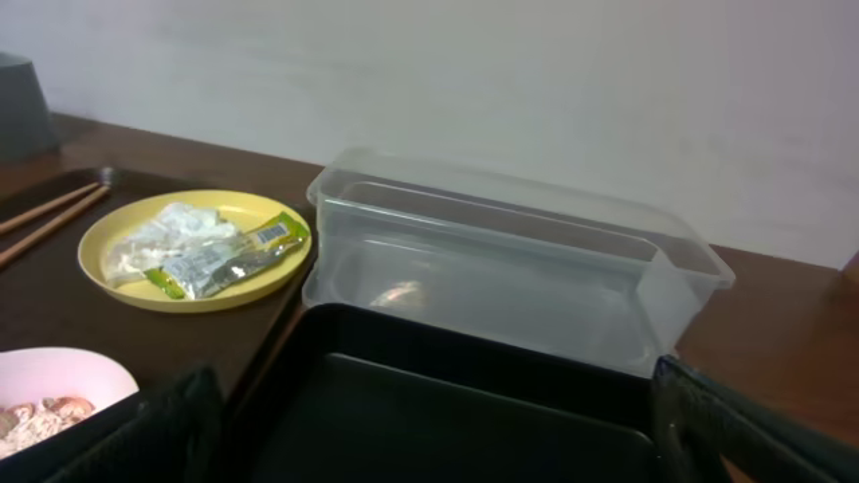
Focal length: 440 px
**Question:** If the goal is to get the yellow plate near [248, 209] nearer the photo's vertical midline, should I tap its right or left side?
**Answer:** left

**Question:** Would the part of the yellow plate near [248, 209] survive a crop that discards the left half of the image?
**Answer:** no

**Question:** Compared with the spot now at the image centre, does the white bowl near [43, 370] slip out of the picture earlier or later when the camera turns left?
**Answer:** later

